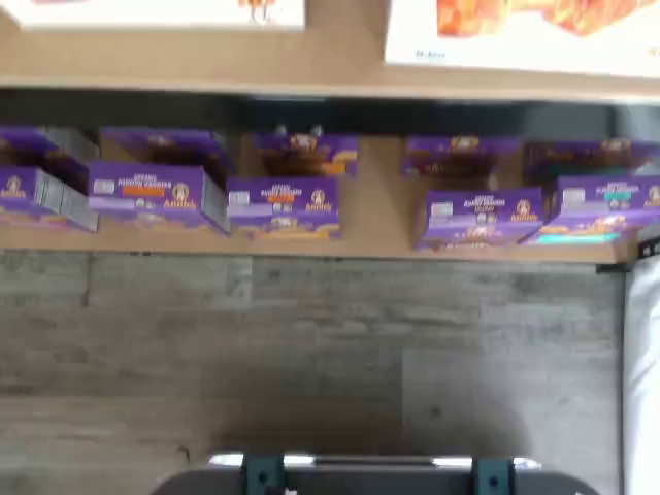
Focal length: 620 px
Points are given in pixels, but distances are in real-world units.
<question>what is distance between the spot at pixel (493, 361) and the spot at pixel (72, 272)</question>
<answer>27.6 inches</answer>
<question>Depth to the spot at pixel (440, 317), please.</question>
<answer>39.5 inches</answer>
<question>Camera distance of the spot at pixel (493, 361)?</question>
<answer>39.1 inches</answer>
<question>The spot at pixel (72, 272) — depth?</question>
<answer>40.7 inches</answer>
